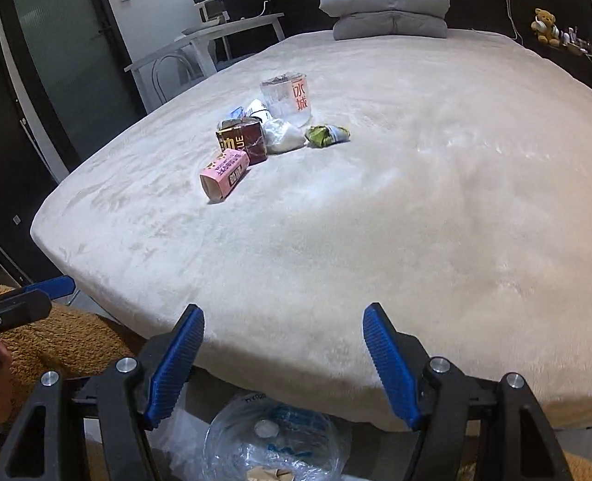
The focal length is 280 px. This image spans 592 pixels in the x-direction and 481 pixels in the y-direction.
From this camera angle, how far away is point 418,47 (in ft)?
2.460

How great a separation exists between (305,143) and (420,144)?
0.484 ft

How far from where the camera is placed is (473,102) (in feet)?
1.126

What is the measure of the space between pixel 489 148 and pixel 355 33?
1350mm

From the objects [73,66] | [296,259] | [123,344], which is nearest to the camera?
[296,259]

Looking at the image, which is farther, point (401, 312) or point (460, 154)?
point (460, 154)

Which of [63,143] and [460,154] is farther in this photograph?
[63,143]

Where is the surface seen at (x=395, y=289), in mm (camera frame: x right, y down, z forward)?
(70, 34, 189)

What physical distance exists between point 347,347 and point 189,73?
2.021 m

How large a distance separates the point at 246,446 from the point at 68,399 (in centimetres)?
57.9

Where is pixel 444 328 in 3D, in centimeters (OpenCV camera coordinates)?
(9.9, 5.8, 16.4)

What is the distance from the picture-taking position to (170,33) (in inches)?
57.98

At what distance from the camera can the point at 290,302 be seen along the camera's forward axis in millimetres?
209

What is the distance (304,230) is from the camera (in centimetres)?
23.6

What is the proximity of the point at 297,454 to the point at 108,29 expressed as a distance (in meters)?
2.122

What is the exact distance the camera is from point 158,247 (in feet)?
0.933

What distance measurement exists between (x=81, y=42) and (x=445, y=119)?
179.3 centimetres

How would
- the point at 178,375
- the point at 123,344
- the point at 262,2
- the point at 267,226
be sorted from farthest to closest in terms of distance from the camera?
1. the point at 262,2
2. the point at 123,344
3. the point at 267,226
4. the point at 178,375

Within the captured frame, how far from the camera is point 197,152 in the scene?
40.3cm

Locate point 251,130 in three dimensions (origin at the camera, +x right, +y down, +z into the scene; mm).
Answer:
(-53, -133, 324)

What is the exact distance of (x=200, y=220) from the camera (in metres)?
0.284

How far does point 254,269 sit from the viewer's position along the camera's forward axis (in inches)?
9.17
